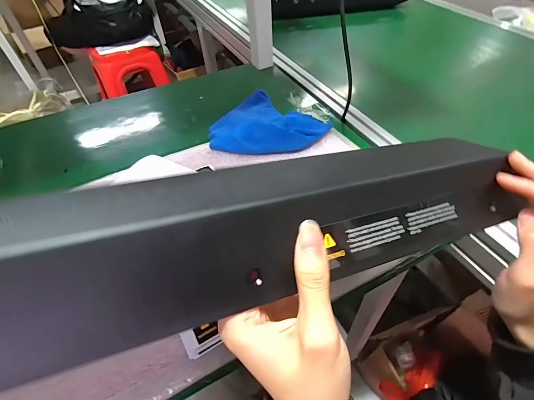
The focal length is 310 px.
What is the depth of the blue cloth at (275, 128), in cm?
54.0
